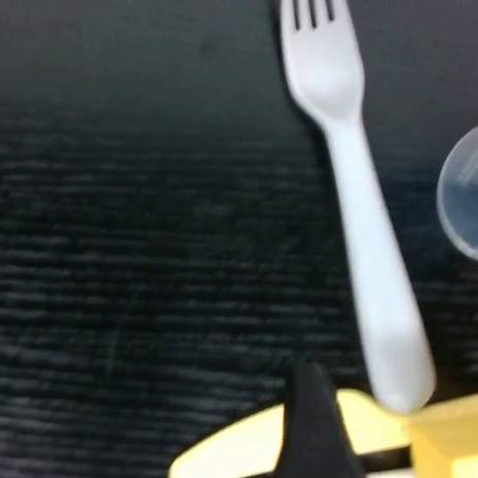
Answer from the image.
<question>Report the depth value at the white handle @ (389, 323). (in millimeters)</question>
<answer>224 millimeters or so.</answer>
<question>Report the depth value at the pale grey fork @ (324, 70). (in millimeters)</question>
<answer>223 millimeters or so.</answer>
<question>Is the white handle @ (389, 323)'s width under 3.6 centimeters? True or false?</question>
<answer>true</answer>
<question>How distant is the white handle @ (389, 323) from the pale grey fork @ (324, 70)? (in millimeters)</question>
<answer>About 94 millimeters apart.</answer>
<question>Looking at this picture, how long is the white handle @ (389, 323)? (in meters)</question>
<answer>Approximately 0.107 meters.</answer>
